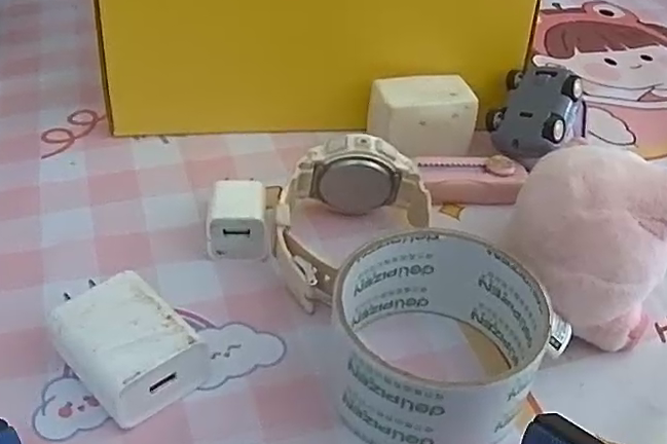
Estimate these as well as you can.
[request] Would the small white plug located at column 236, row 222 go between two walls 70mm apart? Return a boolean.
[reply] True
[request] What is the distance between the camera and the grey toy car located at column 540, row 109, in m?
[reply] 0.391m
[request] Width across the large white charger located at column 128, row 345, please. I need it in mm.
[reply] 46mm
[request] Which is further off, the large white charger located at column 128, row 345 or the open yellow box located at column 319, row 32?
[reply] The open yellow box
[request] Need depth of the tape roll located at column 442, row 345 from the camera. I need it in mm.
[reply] 318mm
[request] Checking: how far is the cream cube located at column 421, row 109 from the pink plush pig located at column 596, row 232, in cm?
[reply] 13.9cm
